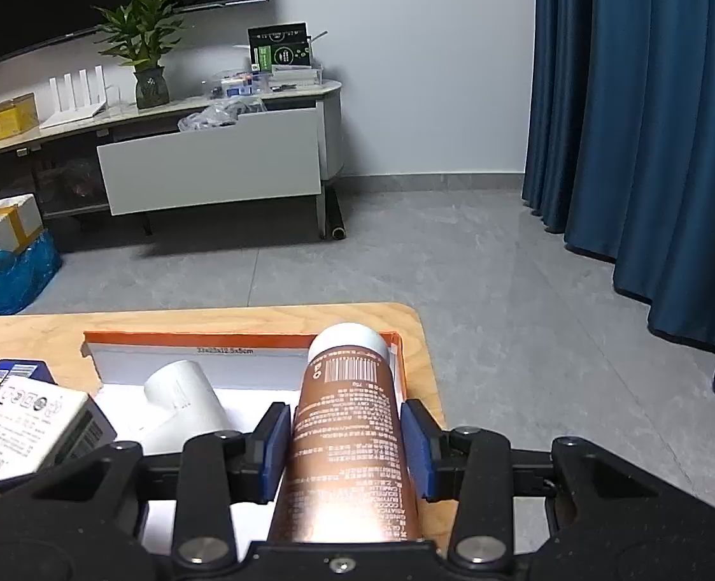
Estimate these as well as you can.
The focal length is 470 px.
### Point (x=367, y=265) is further than the white pipe fitting @ (x=184, y=403) by how much?
42.2 in

### The white cap @ (x=349, y=339) is it farther from camera than point (x=76, y=218)? Answer yes or no.
no

### closer to camera: point (x=662, y=352) or point (x=329, y=459)?
point (x=329, y=459)

### Is point (x=693, y=401) nearer the camera than point (x=656, y=462) is? Answer yes or no.
no

### Depth reading at point (x=351, y=171)?
69.3 in

